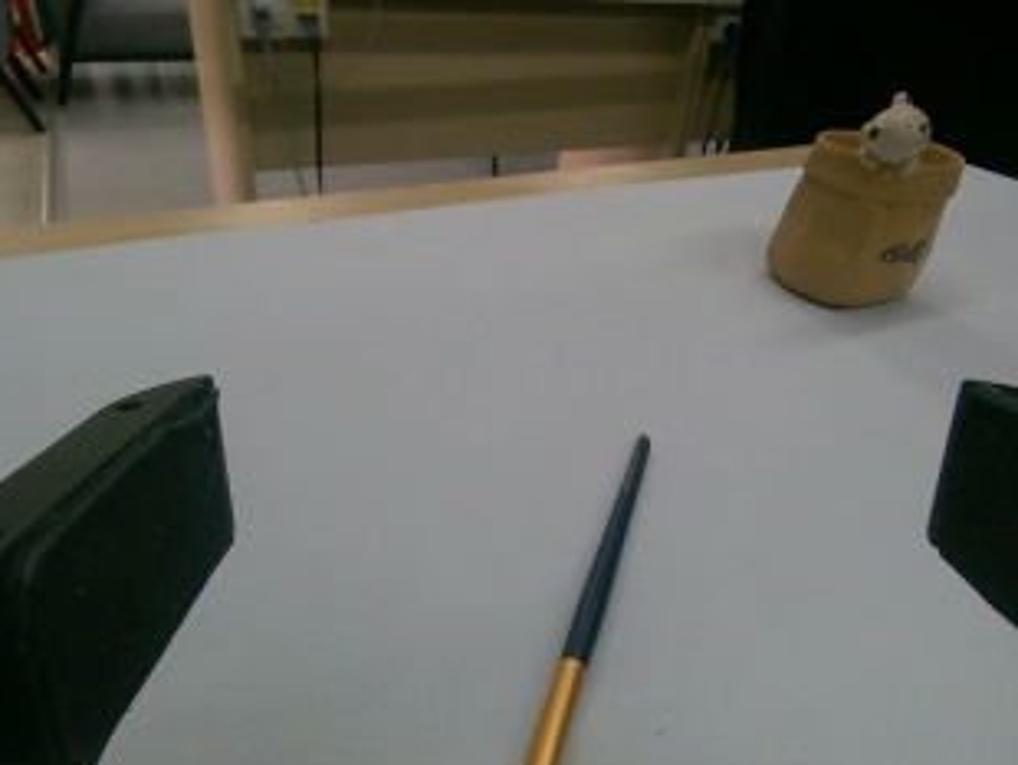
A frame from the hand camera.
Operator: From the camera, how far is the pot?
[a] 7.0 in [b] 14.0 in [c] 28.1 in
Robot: [b] 14.0 in
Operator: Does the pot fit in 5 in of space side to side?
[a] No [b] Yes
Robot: [b] Yes
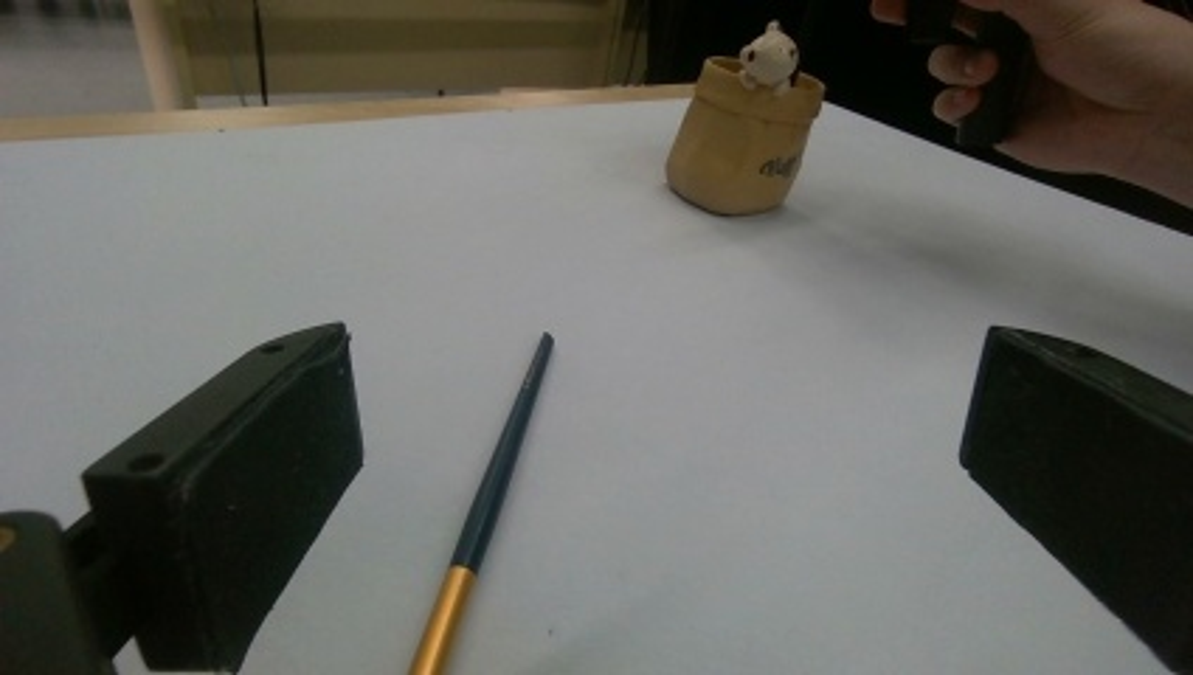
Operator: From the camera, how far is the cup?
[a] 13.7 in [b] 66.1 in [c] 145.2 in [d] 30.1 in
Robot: [a] 13.7 in
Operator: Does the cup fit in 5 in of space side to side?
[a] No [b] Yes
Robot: [b] Yes
